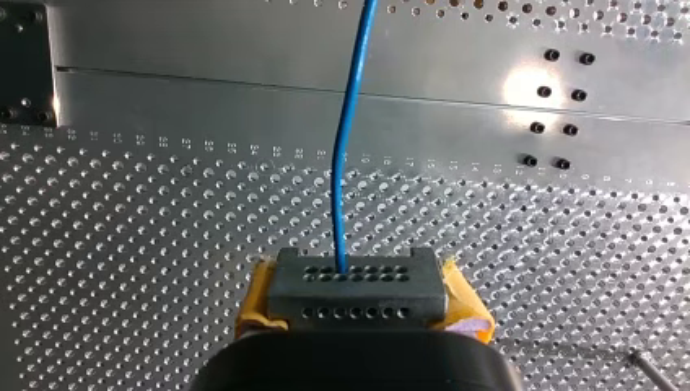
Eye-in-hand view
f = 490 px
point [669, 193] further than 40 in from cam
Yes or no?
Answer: No.
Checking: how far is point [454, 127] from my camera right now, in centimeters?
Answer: 43.2 cm.
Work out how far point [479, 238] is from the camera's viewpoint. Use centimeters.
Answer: 46.4 cm.
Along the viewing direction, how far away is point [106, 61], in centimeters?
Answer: 41.4 cm.
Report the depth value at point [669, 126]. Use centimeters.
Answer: 43.2 cm.
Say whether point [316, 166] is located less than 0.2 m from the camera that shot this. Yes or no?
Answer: No.
